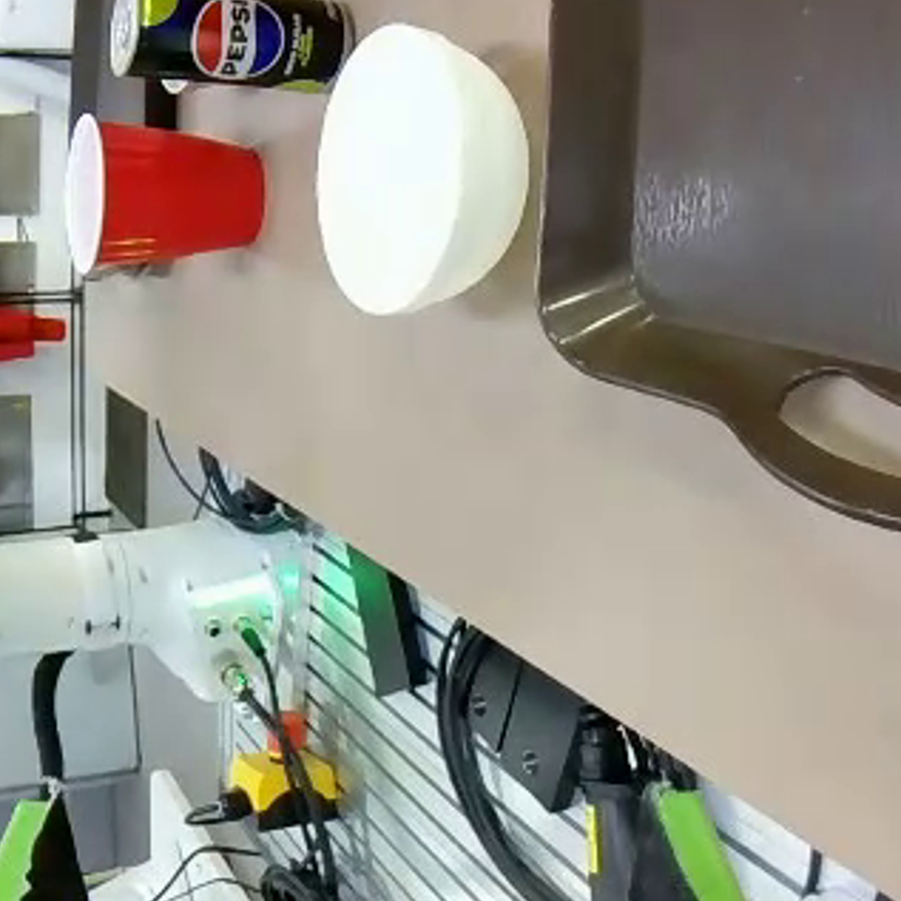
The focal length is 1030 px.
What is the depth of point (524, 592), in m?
0.410
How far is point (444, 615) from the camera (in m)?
0.737
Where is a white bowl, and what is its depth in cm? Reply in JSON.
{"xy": [422, 154], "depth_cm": 35.2}
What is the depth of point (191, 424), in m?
0.765
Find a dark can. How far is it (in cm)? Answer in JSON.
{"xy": [189, 32], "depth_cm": 45.2}
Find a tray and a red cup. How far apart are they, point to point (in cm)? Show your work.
Tray: at (893, 83), depth ≈ 22.5 cm
Red cup: at (149, 191), depth ≈ 56.1 cm
Offset across the image ≈ 26.5 cm
Depth offset = 56.1 - 22.5 = 33.6 cm
Straight-line distance = √(offset across the image² + depth offset²) = √(26.5² + 33.6²) = 42.8 cm
